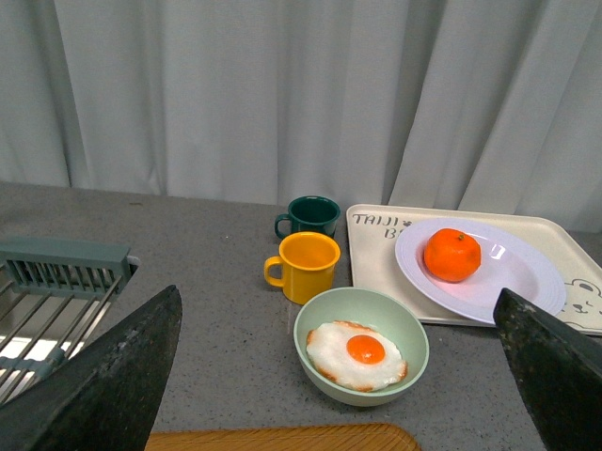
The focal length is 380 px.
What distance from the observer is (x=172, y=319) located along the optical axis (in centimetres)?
9.2

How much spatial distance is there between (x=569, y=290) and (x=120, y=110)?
0.746m

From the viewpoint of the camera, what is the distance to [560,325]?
8.1 cm

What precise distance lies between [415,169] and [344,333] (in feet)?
1.139

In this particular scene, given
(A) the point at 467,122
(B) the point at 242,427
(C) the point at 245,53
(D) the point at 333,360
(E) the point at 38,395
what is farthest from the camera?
(A) the point at 467,122

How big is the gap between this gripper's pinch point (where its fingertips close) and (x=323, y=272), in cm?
35.2

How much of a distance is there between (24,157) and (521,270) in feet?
2.851

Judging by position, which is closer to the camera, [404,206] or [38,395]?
[38,395]

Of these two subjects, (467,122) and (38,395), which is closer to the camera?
(38,395)

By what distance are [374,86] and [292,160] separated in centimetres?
18.3

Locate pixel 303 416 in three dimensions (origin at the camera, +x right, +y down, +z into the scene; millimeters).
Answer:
(3, 178, 357)

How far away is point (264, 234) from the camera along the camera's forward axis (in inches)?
24.35

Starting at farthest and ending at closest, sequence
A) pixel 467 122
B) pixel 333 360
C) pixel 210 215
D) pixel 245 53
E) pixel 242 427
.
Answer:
pixel 210 215, pixel 467 122, pixel 245 53, pixel 333 360, pixel 242 427

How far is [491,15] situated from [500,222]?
34.2 cm

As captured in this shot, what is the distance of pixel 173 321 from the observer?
9.3 centimetres

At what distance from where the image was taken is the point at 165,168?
0.691 metres

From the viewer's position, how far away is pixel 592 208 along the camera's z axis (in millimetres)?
654

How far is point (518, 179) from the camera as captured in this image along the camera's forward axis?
632mm

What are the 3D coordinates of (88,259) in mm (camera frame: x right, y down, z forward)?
(-305, 42, 538)

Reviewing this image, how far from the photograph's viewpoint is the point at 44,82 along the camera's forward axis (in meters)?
0.612

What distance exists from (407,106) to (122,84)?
0.456 metres

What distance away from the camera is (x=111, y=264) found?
540 mm

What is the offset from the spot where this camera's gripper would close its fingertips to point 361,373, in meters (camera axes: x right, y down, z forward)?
(0.050, 0.123, 0.270)

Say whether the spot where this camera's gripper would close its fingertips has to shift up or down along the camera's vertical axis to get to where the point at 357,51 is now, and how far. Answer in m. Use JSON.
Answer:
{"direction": "up", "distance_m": 0.279}

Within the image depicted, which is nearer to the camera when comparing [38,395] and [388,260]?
[38,395]

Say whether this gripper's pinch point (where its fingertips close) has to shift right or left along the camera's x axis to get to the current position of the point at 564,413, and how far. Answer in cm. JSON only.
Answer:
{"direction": "right", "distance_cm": 4.4}

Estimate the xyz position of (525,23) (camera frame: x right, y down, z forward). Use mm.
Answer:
(313, -290, 518)
